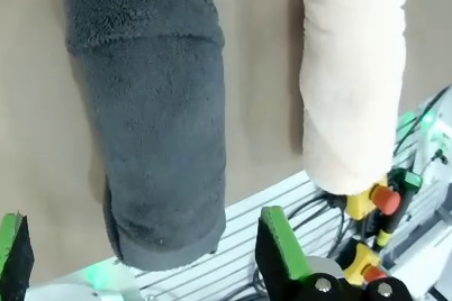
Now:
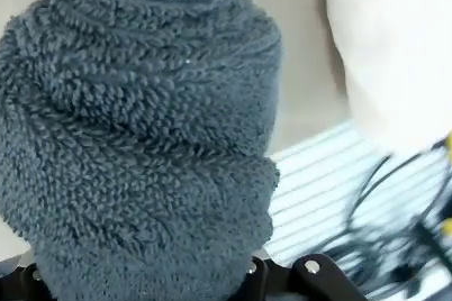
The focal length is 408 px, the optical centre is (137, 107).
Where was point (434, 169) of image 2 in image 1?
[331, 225]
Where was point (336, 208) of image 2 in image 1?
[244, 262]
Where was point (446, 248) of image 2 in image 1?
hidden
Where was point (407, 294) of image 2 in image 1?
out of view
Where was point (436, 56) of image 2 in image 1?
[381, 116]
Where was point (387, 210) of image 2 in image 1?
hidden
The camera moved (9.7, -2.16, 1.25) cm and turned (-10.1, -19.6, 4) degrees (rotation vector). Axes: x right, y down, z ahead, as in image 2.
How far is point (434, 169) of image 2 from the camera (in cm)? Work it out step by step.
Same point in image 1: (331, 225)
Lens distortion: too large to triangulate
Depth ≈ 49.8 cm
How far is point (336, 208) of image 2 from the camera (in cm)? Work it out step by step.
Same point in image 1: (244, 262)
Lens distortion: too large to triangulate
Depth ≈ 51.7 cm
